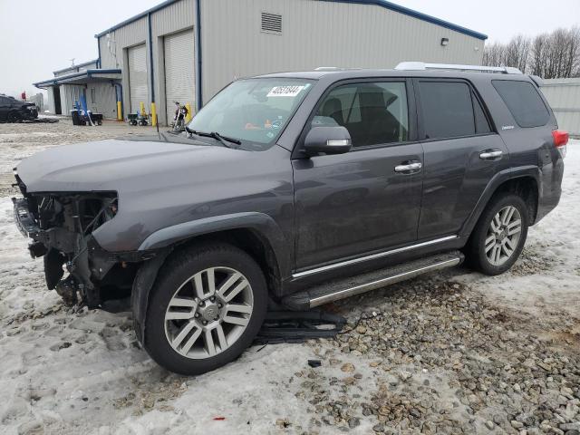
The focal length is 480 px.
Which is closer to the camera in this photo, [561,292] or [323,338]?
[323,338]

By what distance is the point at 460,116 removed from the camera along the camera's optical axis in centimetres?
408

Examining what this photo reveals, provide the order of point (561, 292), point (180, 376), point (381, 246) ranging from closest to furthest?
point (180, 376) < point (381, 246) < point (561, 292)

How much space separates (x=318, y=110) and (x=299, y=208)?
73 centimetres

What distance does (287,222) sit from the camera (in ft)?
10.0

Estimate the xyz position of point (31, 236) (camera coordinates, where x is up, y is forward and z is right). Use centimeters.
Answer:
(-12, 304, -165)

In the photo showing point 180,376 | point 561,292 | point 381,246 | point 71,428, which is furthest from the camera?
point 561,292

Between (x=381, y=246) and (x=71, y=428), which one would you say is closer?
(x=71, y=428)

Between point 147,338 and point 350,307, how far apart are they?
1.78 metres

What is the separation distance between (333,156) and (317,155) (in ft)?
0.50

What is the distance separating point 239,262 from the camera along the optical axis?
292 centimetres

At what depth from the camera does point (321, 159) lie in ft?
10.4

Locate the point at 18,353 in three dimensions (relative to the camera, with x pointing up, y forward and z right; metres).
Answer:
(-0.90, 3.13, -1.78)

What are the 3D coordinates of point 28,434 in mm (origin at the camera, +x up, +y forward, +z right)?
(-1110, 2434, -1337)

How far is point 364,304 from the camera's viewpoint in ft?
13.1

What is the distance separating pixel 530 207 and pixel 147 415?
403 cm

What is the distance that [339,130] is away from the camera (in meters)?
2.99

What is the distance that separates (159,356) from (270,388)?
68 centimetres

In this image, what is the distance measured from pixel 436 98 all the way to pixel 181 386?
294 centimetres

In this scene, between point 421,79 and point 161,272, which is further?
point 421,79

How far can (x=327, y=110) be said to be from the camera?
335cm

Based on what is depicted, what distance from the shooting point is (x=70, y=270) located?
2.92m

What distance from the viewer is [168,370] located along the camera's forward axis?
288 cm
